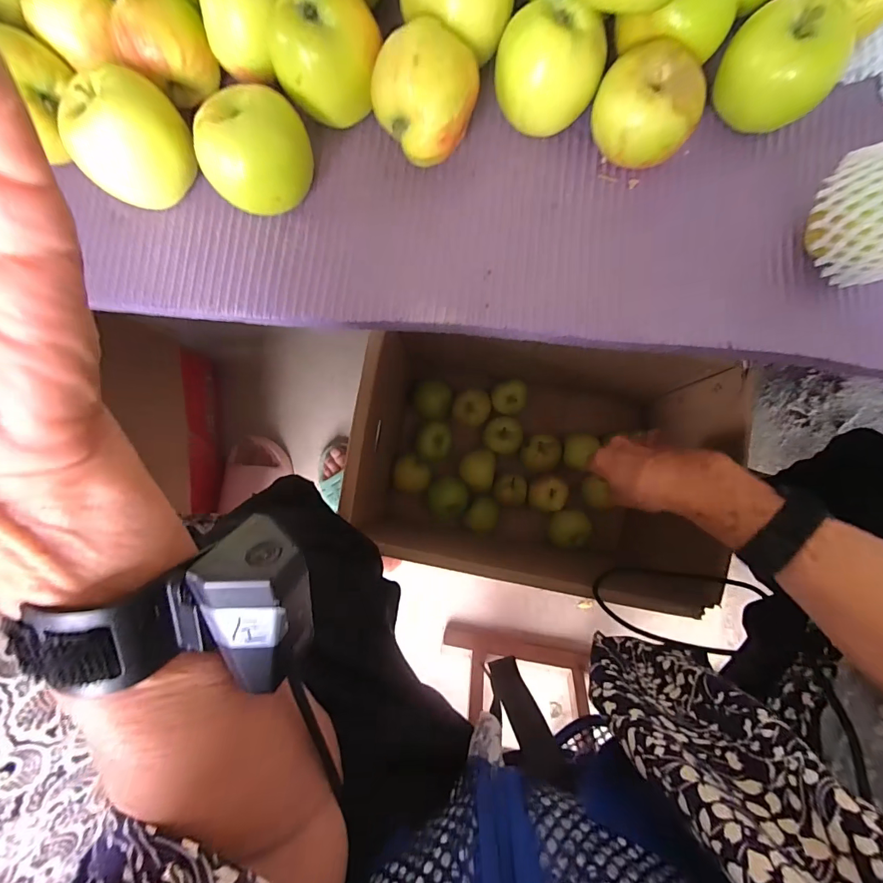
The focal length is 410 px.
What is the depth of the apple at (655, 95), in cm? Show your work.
Edges: (648, 40), (648, 168)
True size ≈ 7.8 cm
Size in pixels = 168 - 40 = 128 px
Depth = focal length * true size / size in pixels = 410 * 7.8 / 128 = 25.0 cm
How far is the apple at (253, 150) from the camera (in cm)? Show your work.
Edges: (255, 84), (255, 216)
True size ≈ 8.3 cm
Size in pixels = 216 - 84 = 132 px
Depth = focal length * true size / size in pixels = 410 * 8.3 / 132 = 25.8 cm
